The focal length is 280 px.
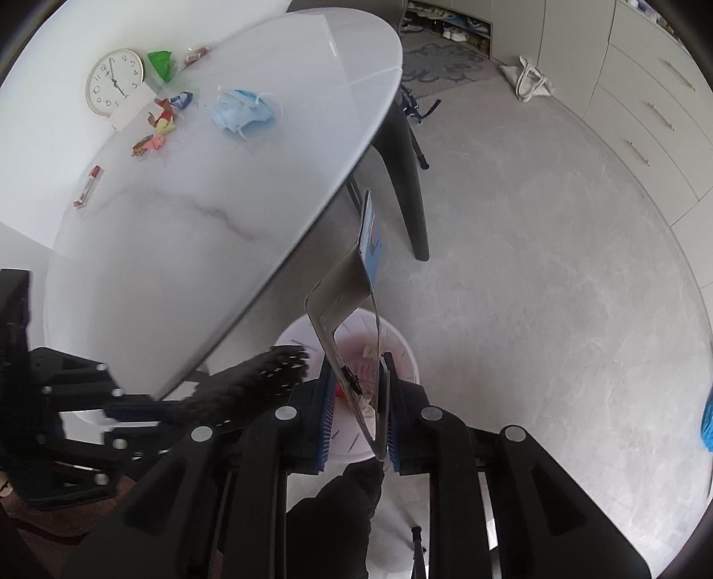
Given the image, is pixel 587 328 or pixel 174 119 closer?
pixel 174 119

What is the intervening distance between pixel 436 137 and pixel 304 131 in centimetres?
109.4

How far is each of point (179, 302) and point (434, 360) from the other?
0.79 m

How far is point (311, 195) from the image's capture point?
9.09 inches

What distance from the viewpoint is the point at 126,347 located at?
24.8 centimetres

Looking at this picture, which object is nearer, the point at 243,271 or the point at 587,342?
the point at 243,271

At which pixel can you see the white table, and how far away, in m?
[201,223], 0.259 m

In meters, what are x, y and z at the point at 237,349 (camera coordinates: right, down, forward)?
(-0.486, 0.226, 1.039)

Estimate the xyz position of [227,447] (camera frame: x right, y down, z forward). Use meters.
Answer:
(-0.037, 0.044, 0.064)

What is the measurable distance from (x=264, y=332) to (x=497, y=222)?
100.3 centimetres

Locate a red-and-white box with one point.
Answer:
(88, 187)

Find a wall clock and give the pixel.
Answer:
(115,83)

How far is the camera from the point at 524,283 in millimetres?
852

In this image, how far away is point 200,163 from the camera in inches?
11.69

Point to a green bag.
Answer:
(161, 63)

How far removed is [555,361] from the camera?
0.75 metres

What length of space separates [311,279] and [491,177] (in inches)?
33.94

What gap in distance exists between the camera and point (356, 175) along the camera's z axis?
3.686 ft

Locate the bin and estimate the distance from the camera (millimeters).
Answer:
(401, 348), 408 millimeters

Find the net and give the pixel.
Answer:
(250,383)

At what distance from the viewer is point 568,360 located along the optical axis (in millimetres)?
738

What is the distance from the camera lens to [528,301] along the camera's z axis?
0.83m

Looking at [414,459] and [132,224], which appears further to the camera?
[132,224]
